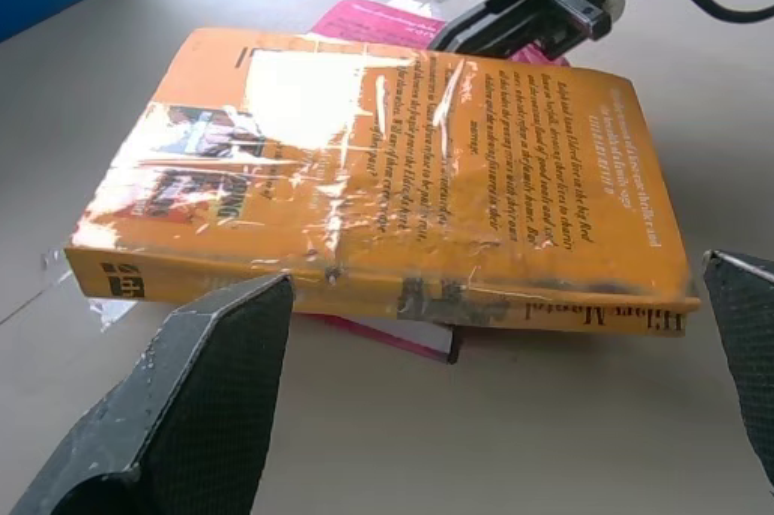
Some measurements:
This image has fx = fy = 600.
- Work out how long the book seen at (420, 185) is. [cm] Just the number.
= 20.9
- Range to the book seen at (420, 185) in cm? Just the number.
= 22.2
